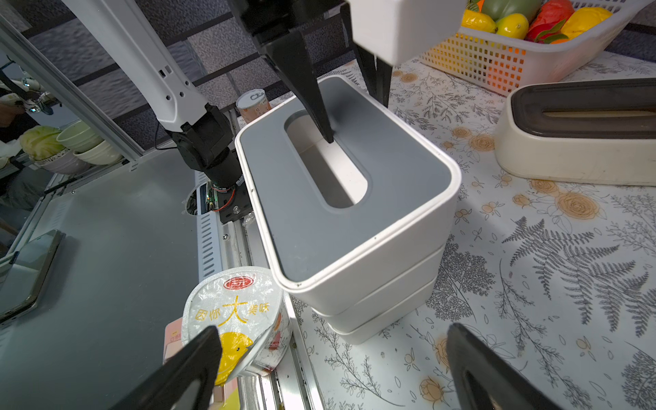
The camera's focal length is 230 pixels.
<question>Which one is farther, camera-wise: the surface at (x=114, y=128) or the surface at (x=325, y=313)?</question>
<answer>surface at (x=114, y=128)</answer>
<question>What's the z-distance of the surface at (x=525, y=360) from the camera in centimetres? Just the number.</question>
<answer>22</answer>
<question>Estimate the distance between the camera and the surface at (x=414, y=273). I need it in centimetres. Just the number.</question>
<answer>18</answer>
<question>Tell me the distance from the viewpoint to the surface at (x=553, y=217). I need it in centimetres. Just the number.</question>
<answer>29</answer>
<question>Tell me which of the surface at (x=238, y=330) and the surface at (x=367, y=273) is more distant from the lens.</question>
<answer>surface at (x=238, y=330)</answer>
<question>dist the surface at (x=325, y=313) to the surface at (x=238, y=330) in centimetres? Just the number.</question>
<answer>10</answer>
